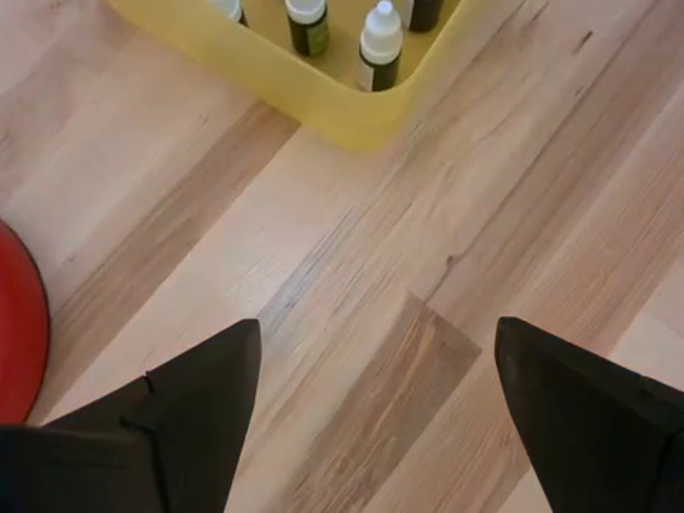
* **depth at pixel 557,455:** 8.1 cm
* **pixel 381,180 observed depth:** 21.9 cm
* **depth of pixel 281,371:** 20.3 cm
